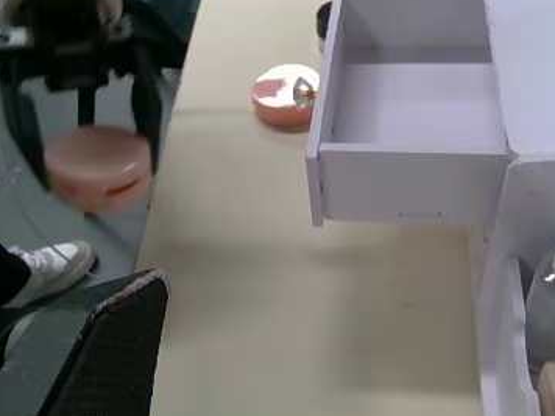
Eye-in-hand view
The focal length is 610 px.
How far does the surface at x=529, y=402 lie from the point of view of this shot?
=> Close to 229 mm.
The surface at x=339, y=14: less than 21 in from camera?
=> yes
